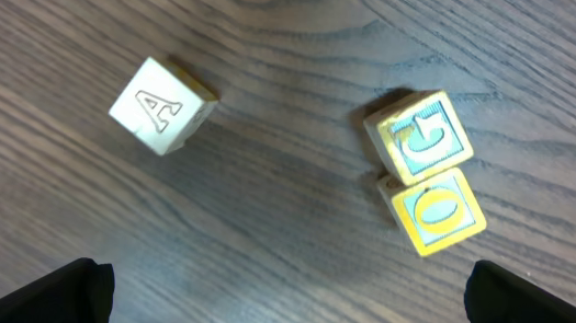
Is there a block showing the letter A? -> Yes, there is
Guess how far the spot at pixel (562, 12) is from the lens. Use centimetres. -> About 16.1 centimeters
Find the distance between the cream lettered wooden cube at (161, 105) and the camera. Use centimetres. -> About 14.4 centimeters
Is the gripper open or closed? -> The gripper is open.
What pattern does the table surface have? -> Wavy wood grain lines
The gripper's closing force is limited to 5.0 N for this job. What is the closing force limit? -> 5.0 N
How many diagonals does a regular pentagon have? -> A regular pentagon has five diagonals.
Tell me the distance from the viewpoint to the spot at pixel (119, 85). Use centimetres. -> About 17.3 centimeters
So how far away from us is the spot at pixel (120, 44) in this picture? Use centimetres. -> About 17.0 centimeters
